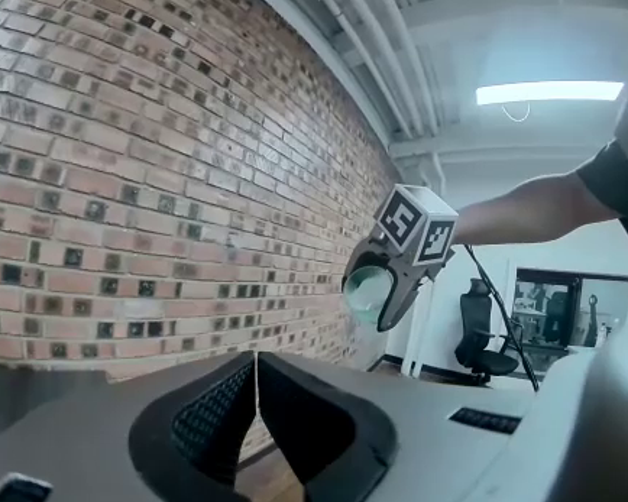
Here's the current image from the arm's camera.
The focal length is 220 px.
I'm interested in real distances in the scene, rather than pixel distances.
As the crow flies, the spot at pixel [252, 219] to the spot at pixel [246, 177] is 15 cm.
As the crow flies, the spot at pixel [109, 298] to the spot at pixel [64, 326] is 13 cm.
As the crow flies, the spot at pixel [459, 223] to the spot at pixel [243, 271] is 65 cm.
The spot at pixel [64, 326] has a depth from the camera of 28 cm.
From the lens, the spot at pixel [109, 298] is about 38 cm away.
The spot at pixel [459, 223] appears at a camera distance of 30 cm.
